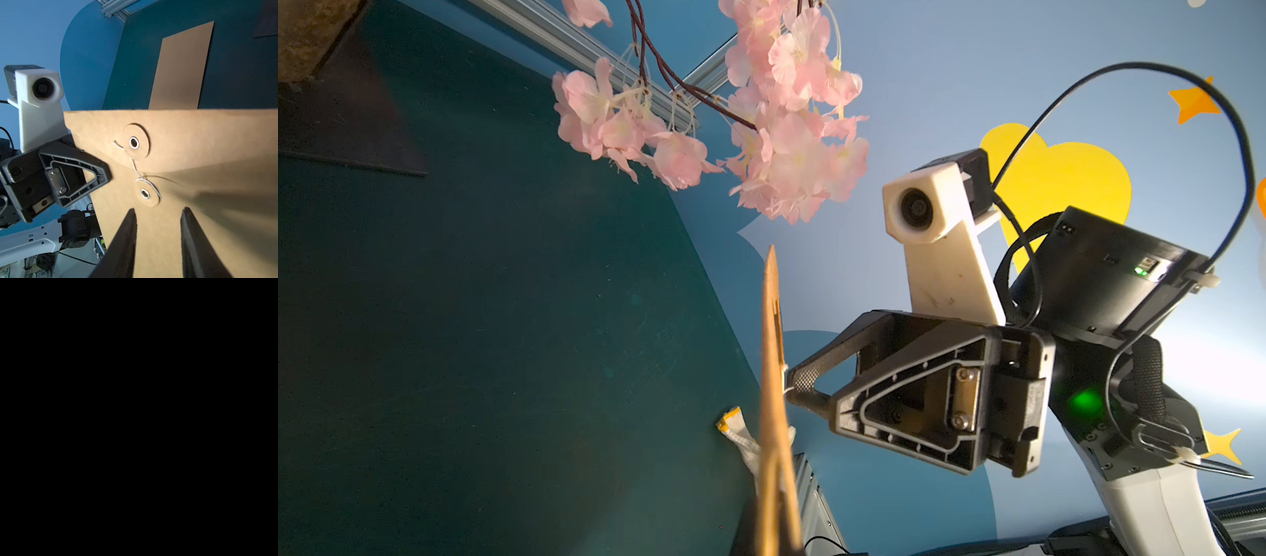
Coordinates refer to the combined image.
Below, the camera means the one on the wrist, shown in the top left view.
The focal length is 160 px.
Query: How far away is the file bag at [210, 156] from the hand's fingertips? Use cm. Answer in JSON.
Result: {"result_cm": 4.8}
